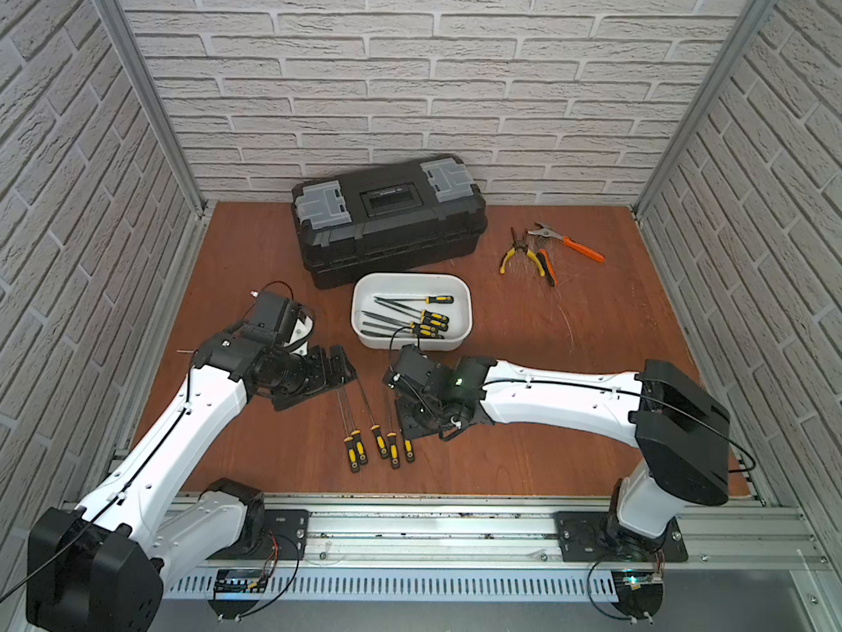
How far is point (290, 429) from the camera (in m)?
0.871
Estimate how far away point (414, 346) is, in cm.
77.2
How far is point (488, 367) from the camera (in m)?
0.592
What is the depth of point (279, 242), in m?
1.138
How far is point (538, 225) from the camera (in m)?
1.186
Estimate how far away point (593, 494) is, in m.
0.802
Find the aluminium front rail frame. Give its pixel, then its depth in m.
(379, 543), 0.750 m
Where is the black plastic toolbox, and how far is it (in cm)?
(393, 218), 97.0 cm
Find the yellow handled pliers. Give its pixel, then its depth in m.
(521, 244), 1.147 m
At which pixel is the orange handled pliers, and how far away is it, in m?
(542, 232), 1.168 m
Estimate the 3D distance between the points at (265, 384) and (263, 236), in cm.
63.7
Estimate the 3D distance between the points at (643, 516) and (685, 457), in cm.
23.1
